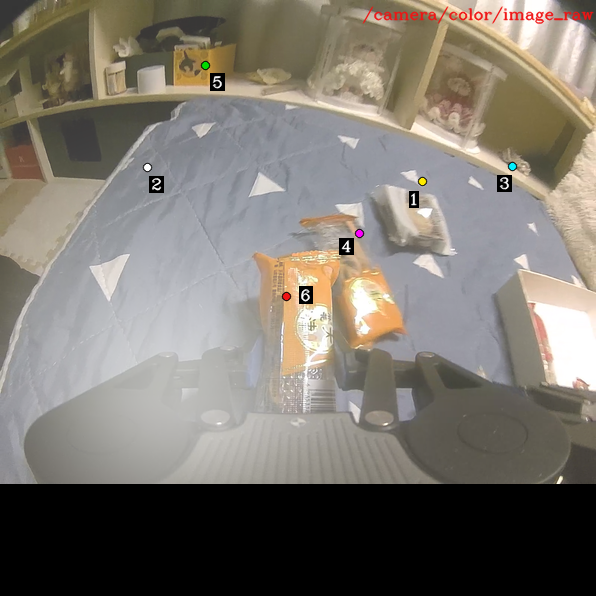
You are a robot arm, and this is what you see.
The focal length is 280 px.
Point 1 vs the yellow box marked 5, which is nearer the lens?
point 1
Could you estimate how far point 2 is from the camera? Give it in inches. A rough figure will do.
approx. 11 in
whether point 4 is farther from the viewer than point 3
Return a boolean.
false
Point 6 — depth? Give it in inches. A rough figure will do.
approx. 6 in
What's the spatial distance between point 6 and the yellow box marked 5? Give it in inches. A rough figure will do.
approx. 23 in
